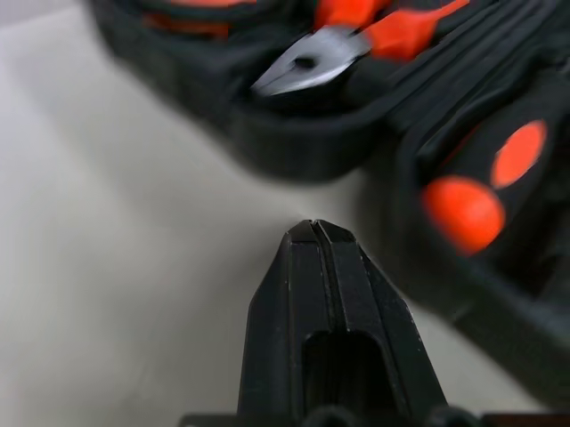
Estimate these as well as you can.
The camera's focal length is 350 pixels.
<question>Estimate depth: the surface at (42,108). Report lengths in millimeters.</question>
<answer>It's 124mm away.</answer>
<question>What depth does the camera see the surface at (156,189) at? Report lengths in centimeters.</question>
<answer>Roughly 10.7cm from the viewpoint.</answer>
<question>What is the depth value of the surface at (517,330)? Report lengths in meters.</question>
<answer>It's about 0.070m away.</answer>
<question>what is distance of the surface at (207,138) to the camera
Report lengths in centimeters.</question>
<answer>Maybe 12.1cm.</answer>
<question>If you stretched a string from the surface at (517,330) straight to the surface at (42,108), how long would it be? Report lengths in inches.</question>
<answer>Close to 6.1in.</answer>
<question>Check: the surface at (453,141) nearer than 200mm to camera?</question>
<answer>yes</answer>
